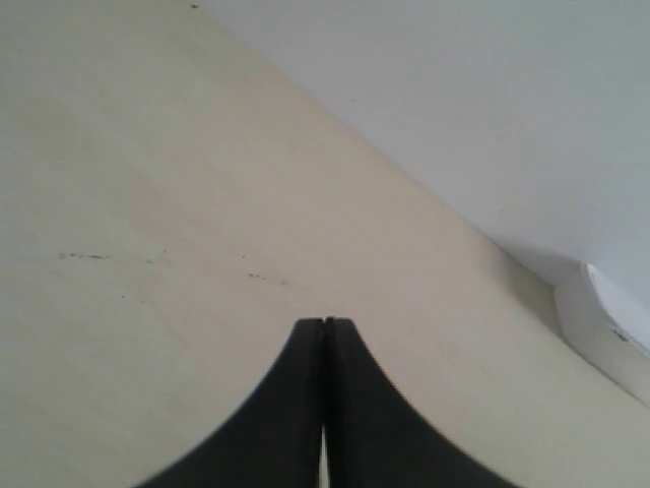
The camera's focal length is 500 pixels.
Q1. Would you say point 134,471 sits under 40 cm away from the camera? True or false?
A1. True

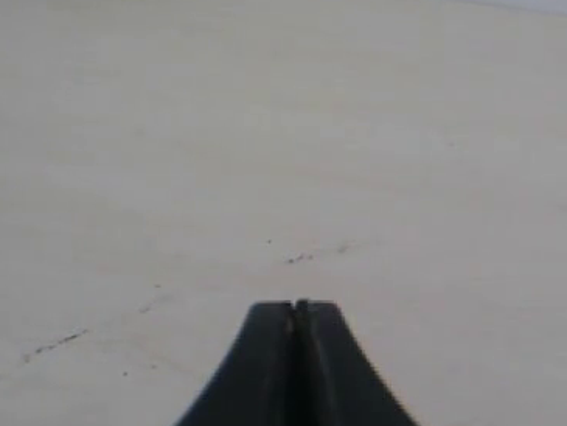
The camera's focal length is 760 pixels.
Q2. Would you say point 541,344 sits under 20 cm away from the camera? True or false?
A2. False

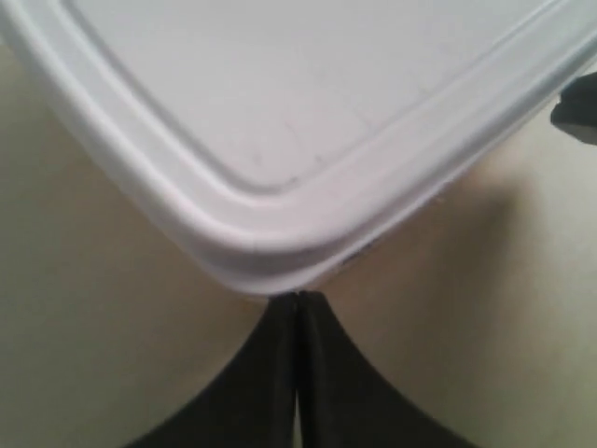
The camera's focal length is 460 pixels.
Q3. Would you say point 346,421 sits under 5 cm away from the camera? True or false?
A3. False

